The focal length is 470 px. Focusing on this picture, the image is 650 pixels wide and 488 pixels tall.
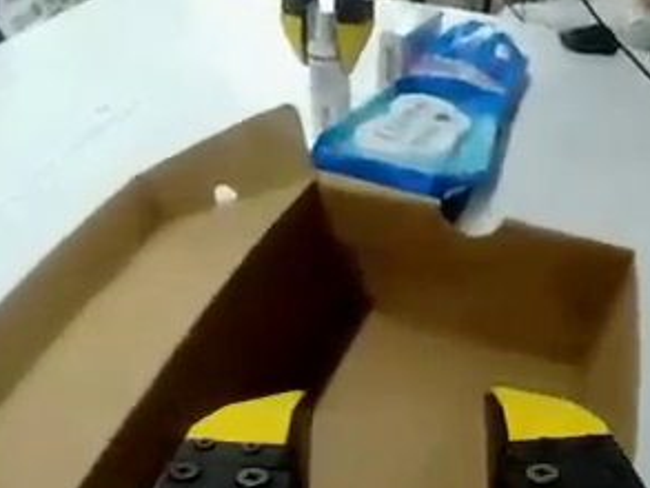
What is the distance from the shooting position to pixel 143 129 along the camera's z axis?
1.454 ft

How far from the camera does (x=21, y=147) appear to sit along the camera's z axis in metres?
0.442

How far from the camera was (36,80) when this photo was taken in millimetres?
577

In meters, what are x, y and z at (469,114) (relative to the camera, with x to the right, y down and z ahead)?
(0.121, -0.109, 0.371)

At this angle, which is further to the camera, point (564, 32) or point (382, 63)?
point (564, 32)

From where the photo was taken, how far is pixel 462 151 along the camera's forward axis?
0.331 m

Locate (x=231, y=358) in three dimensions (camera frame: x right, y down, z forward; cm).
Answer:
(-3.9, 4.7, 18.8)

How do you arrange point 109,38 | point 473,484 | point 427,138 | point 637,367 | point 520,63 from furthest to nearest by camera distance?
point 109,38
point 520,63
point 427,138
point 473,484
point 637,367

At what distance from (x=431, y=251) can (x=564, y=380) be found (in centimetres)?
10.6

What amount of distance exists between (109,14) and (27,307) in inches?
30.74

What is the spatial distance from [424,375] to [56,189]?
1.156 ft

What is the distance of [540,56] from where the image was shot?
533 mm

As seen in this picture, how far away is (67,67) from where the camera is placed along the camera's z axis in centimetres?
60.1

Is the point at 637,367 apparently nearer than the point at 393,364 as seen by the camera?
Yes

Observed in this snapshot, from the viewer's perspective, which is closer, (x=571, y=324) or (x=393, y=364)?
(x=571, y=324)

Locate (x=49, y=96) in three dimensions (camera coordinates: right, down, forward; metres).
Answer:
(-0.379, -0.181, 0.530)

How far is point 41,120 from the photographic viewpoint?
48.3cm

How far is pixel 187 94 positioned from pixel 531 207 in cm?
38.1

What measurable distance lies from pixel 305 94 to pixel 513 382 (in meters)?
0.356

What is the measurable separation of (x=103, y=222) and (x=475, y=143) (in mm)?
279

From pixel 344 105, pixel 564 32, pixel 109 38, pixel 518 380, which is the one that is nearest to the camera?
pixel 518 380

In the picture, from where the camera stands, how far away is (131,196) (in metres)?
0.308

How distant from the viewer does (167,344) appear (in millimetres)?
164
